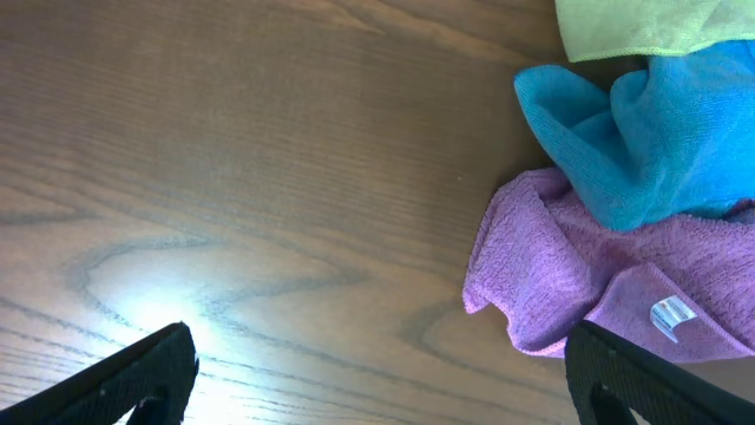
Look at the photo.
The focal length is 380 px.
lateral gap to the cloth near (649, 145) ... 6.6 in to the right
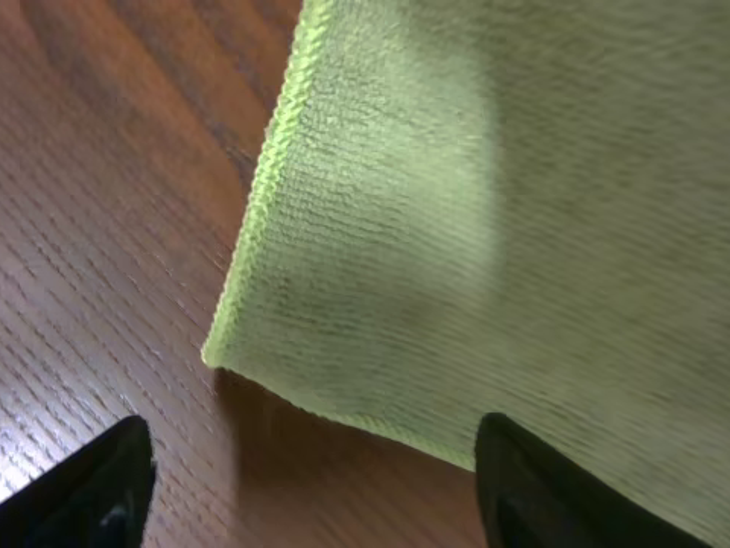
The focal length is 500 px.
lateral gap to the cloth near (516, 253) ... 2.1 in to the right
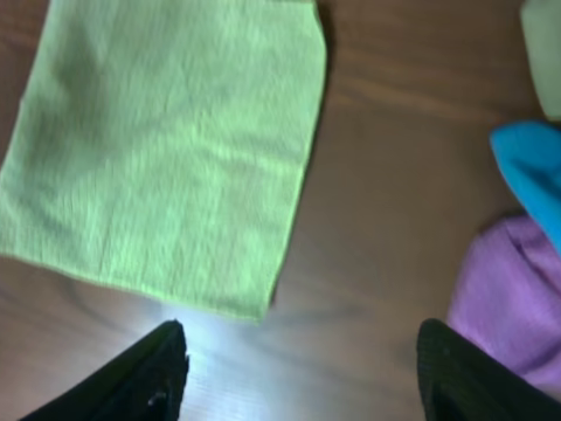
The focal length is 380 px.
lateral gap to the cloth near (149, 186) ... 5.7 in to the left
